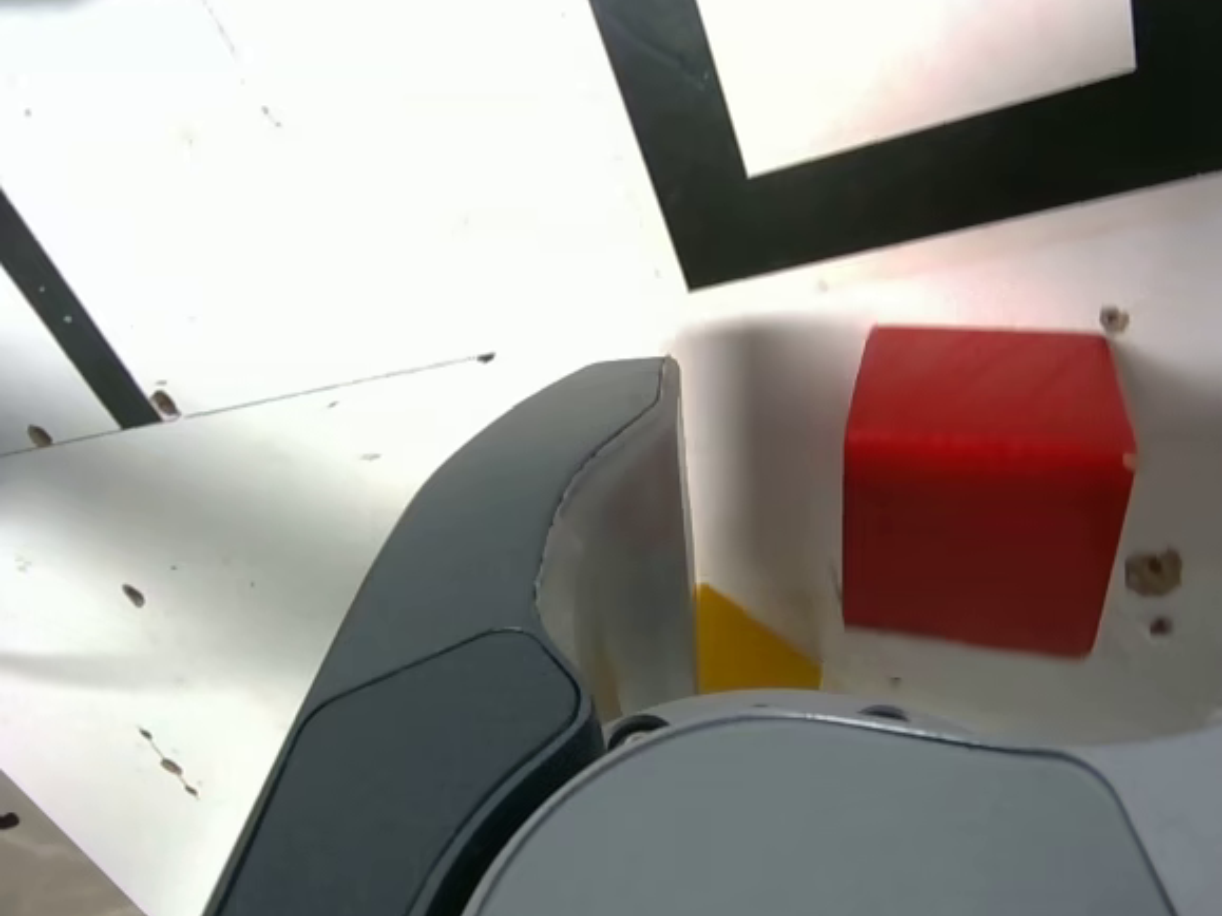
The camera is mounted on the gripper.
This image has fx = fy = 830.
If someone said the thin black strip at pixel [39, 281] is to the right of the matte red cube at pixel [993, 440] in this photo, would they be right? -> no
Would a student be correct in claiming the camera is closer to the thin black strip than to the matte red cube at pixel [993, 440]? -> no
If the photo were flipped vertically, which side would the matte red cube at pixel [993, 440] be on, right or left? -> right
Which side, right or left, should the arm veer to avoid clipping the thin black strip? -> right
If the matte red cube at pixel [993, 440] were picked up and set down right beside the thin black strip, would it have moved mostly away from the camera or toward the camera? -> away from the camera
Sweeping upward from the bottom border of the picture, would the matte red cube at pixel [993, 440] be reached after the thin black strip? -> no
